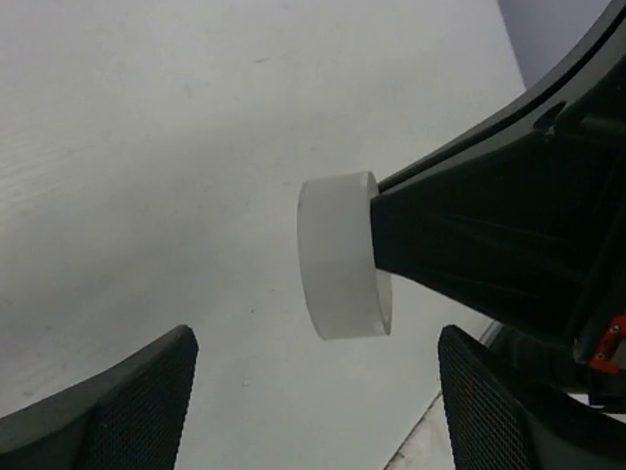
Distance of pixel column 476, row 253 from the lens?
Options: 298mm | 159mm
159mm
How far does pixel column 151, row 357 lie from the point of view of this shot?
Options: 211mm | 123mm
123mm
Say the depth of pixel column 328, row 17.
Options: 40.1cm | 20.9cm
40.1cm
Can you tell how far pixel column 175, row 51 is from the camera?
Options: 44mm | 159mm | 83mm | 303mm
303mm
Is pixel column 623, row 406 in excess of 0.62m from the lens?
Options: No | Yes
No
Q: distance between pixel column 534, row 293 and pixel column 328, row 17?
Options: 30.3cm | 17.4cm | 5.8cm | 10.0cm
30.3cm
